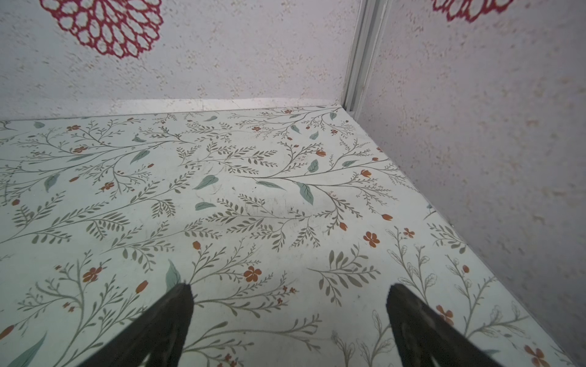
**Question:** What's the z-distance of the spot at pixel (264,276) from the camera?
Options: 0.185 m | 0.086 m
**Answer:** 0.185 m

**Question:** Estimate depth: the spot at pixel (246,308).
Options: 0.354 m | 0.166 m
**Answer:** 0.166 m

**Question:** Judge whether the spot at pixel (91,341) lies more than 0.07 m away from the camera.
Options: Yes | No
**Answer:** Yes

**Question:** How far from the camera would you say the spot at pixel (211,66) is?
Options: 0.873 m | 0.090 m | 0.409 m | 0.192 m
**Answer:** 0.409 m

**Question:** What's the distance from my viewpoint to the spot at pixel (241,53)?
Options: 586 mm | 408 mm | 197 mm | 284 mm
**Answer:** 408 mm

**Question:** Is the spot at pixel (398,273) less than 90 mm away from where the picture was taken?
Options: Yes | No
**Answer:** No

